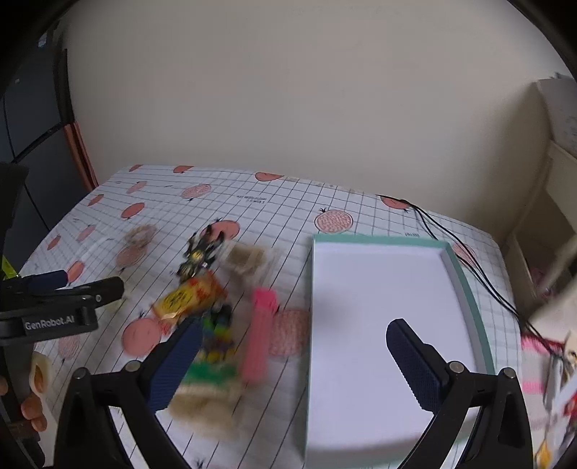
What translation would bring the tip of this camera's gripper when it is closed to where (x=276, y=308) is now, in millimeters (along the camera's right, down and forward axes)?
(-21, 31, 137)

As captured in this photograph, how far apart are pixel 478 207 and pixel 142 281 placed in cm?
70.4

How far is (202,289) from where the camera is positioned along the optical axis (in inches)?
10.16

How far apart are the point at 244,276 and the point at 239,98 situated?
17.12 inches

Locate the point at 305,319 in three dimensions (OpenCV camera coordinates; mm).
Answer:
(16, 78, 256)

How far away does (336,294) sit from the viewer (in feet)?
0.901

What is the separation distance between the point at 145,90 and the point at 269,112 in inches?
18.75

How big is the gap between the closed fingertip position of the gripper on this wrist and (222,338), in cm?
12.7

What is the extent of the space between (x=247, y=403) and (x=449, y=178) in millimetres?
542

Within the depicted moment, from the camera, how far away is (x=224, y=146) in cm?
52.6

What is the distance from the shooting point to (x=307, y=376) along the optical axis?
20.7cm

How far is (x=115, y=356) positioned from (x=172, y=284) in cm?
14.3

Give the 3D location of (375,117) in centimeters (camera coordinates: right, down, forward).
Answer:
(16.8, -27.5, 36.5)

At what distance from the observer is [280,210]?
15.84 inches

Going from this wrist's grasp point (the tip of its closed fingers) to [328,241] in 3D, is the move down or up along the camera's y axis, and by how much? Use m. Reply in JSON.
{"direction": "up", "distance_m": 0.054}

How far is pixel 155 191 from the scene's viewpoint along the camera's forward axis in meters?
0.490

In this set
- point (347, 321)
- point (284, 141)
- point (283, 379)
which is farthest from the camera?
point (284, 141)

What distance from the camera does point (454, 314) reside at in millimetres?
242

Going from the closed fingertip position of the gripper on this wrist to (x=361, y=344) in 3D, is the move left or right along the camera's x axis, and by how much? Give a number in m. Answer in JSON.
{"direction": "right", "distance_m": 0.077}

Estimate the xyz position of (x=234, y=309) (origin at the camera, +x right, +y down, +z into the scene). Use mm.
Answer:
(-72, 69, 266)

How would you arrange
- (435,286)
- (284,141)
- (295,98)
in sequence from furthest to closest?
(284,141), (295,98), (435,286)

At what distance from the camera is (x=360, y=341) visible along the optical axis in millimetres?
231

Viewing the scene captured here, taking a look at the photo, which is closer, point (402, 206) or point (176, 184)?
point (402, 206)

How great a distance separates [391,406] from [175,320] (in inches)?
10.39

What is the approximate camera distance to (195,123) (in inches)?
19.79

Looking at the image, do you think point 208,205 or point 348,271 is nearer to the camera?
point 348,271
